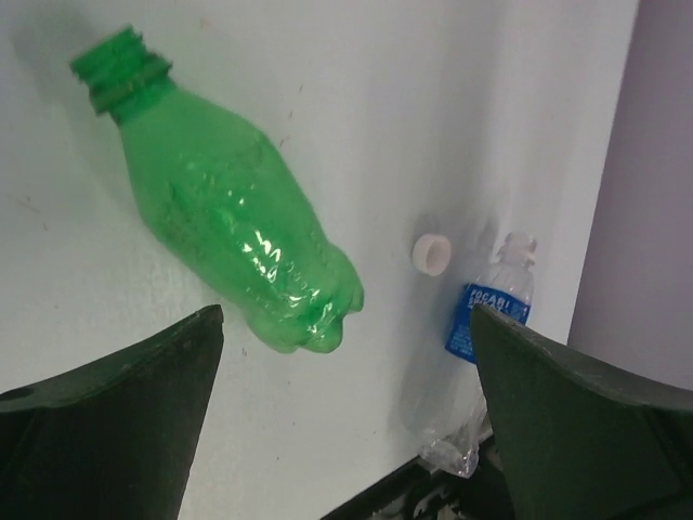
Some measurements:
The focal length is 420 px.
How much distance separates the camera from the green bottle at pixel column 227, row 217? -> 16 centimeters
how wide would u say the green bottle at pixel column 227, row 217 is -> 6 centimeters
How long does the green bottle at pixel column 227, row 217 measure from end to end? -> 15 centimeters
